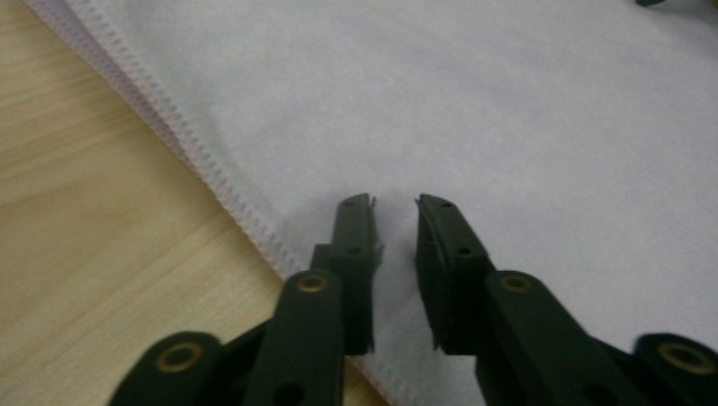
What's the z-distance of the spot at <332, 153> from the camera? I'd estimate 11 cm.
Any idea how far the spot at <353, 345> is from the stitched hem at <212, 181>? Around 5 cm.
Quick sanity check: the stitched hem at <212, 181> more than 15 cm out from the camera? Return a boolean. false
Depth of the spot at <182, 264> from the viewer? I'd say 10 cm.
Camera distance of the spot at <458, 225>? 9 cm or so.
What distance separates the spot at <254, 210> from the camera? Close to 9 cm.
